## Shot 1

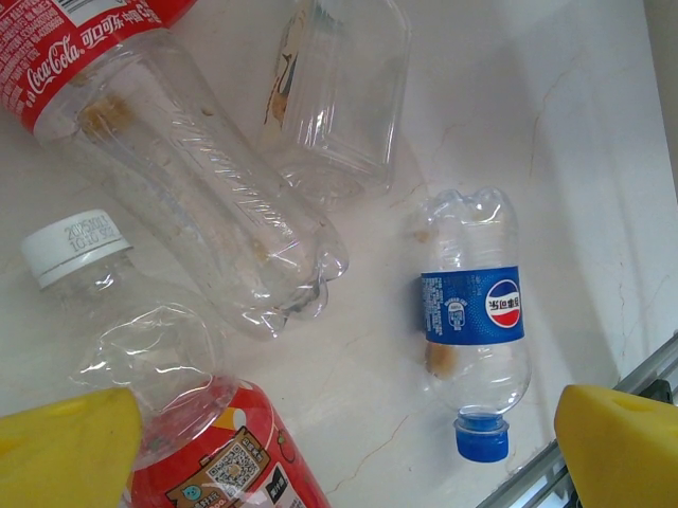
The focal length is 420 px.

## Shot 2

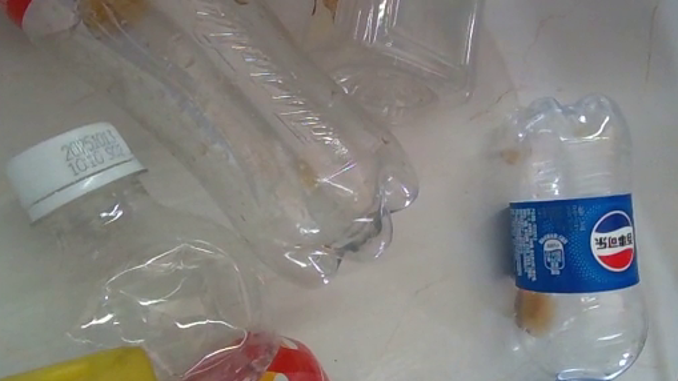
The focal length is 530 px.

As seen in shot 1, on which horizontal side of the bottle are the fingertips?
left
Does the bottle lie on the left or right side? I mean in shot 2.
right
